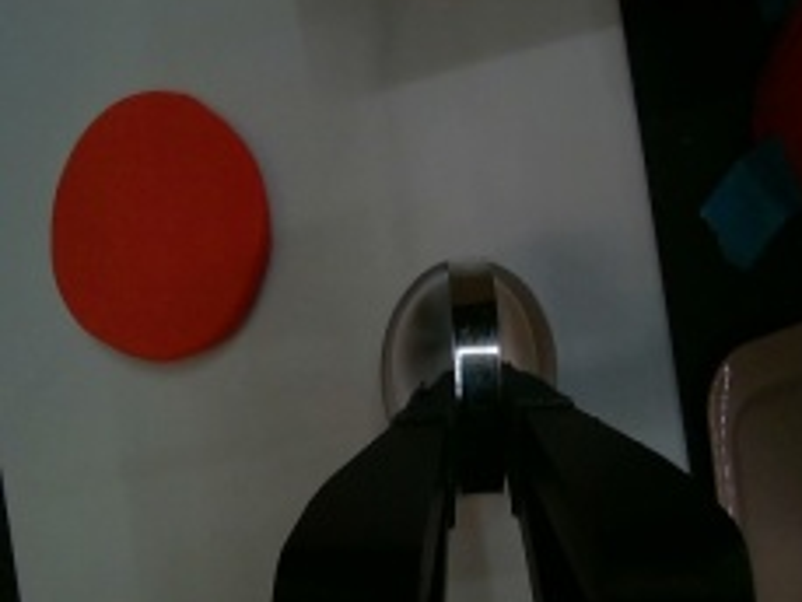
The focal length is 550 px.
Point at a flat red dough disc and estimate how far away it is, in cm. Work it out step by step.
Location: (162, 222)
Opposite edges: (54, 227), (271, 227)
Size in pixels = 271 - 54 = 217 px
Real size ~ 8.7 cm
Depth = focal length * real size / size in pixels = 550 * 8.7 / 217 = 22.1 cm
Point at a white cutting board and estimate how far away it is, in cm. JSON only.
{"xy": [211, 533], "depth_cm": 21.3}
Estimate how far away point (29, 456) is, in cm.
21.8
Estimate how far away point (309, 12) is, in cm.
20.8
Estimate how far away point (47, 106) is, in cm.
21.5
